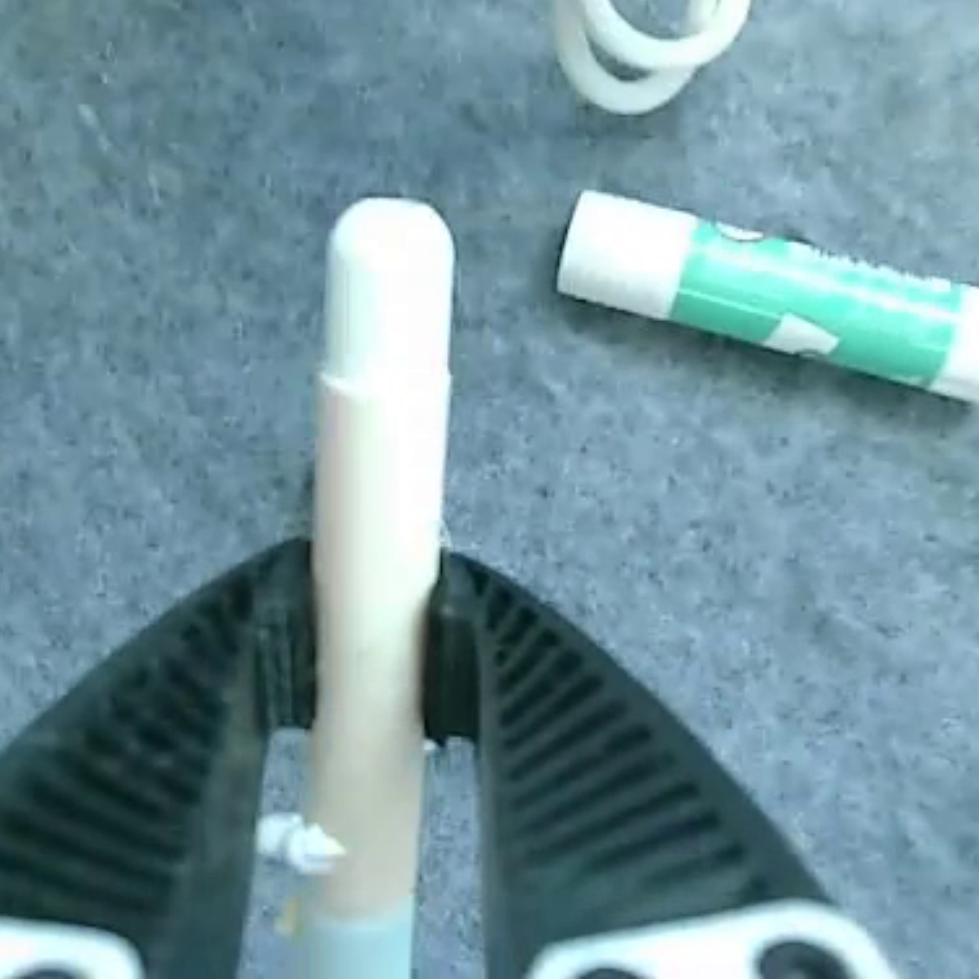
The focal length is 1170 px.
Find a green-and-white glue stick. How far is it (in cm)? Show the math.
Position in the image: (798, 292)
Edge pixels: (782, 353), (809, 245)
Span in pixels = sqrt((809 - 782)^2 + (353 - 245)^2) = 111 px
Actual span ≈ 2.0 cm
Distance = focal length * actual span / span in pixels = 1170 * 2.0 / 111 = 21.1 cm
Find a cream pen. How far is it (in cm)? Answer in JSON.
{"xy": [378, 407], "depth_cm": 10.8}
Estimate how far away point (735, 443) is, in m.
0.226
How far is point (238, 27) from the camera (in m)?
0.253
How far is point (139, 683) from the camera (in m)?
0.102
